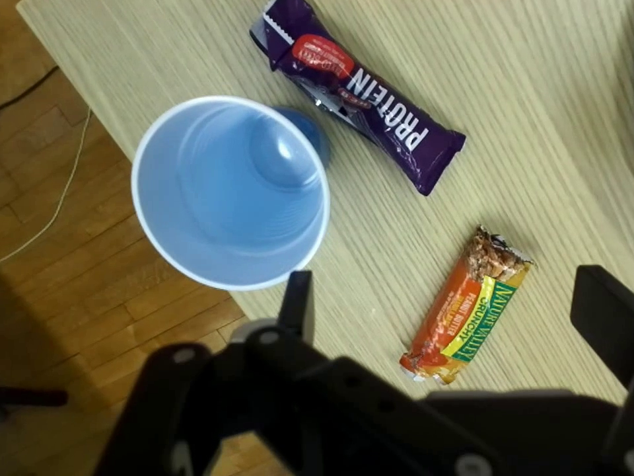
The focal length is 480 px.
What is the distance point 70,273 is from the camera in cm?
134.2

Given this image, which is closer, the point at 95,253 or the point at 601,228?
the point at 601,228

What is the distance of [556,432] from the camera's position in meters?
0.083

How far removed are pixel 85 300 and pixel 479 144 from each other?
1.299 meters

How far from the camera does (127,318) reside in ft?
4.452

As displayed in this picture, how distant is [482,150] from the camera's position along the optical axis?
1.021 ft

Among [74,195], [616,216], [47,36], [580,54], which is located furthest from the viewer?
[74,195]

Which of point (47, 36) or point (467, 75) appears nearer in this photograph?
point (467, 75)

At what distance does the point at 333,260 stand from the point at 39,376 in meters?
1.453

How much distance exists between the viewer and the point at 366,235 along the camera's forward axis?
0.346 m

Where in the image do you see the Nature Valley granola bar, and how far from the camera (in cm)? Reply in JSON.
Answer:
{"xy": [467, 311], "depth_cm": 32.3}

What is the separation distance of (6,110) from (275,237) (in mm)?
1221

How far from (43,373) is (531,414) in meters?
1.662

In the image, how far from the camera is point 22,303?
1.406m

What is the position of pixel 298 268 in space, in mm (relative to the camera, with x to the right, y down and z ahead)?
(-9, 15, 237)

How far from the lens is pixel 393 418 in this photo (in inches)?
3.19

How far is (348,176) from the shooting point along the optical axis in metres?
0.334

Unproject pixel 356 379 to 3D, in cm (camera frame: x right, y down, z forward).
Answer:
(0.8, 2.7, 9.2)
